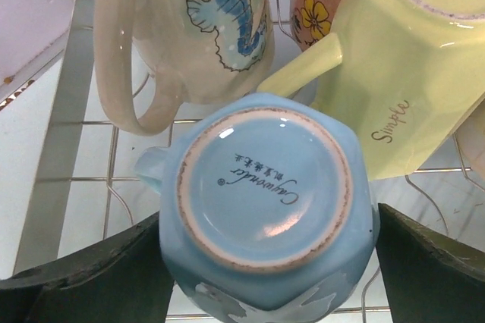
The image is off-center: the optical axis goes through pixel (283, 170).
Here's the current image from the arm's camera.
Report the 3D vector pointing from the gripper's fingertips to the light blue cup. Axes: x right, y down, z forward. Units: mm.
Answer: (-2, -4, -59)
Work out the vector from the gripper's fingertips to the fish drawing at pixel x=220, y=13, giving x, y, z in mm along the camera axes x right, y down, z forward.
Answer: (-29, -95, 9)
